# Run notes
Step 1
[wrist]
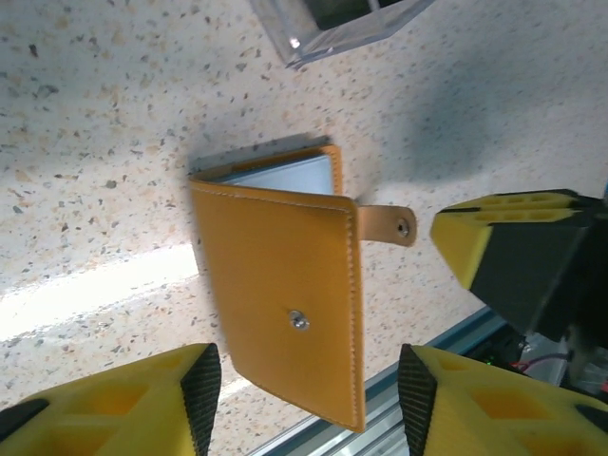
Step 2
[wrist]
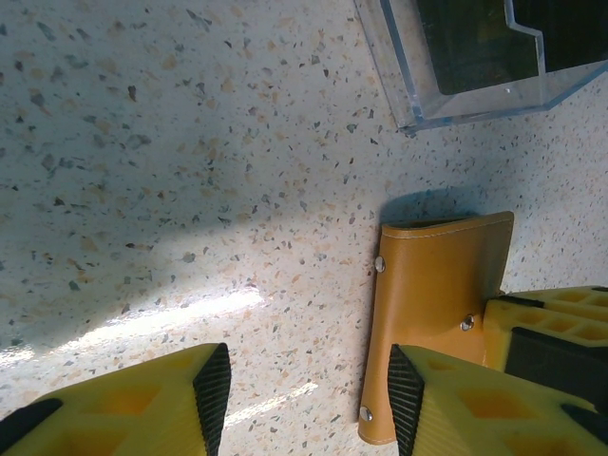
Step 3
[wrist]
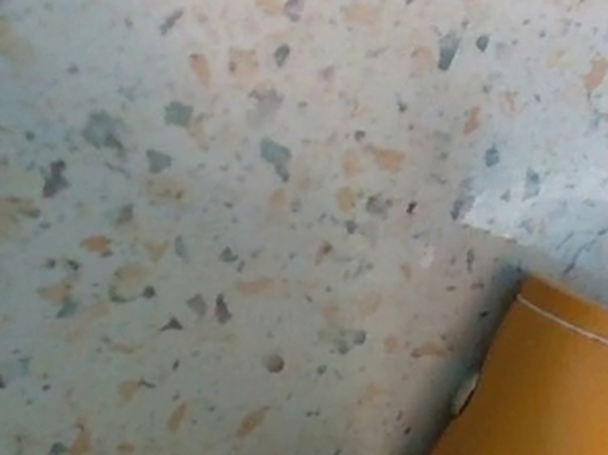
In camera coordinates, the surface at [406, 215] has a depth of 8 cm.
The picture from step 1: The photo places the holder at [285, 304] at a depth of 15 cm.
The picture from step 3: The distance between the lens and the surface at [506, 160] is 8 cm.
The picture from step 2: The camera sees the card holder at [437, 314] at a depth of 16 cm.
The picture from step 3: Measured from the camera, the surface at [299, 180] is 7 cm away.
